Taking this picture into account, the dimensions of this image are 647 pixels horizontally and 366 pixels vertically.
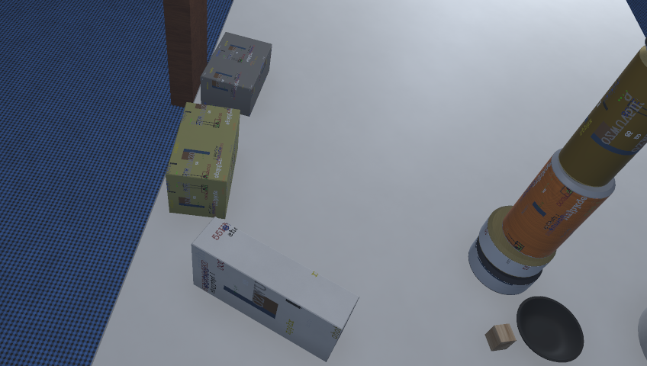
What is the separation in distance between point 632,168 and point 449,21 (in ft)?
1.396

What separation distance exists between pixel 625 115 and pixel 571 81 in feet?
1.863

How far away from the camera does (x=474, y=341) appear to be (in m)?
0.584

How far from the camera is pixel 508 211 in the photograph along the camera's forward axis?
0.622 metres

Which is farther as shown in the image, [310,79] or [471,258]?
[310,79]

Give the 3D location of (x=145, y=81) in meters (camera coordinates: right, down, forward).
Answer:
(-0.684, -0.388, 1.968)

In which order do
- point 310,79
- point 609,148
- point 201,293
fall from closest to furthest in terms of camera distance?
point 609,148 → point 201,293 → point 310,79

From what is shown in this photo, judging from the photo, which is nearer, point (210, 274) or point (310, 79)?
point (210, 274)

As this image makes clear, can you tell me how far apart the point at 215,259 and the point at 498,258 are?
1.060 ft

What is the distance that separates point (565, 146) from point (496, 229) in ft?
0.458

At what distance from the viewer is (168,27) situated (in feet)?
5.411

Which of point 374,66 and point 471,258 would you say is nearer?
point 471,258

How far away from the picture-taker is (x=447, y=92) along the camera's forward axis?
2.826ft

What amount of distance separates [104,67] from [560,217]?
6.169 ft

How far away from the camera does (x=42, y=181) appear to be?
1613 mm

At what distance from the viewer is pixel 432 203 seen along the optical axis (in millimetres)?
702

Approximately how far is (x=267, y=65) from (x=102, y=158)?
113.1 cm

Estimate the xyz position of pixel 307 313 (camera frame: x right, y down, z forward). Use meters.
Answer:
(-0.016, 0.123, 0.485)

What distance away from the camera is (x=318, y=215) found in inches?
25.89

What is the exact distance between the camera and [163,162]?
1.743 m

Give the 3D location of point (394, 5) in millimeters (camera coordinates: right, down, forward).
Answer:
(140, -348, 1005)

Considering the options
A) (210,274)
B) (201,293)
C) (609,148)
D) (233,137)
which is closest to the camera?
(609,148)

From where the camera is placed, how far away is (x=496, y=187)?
743mm
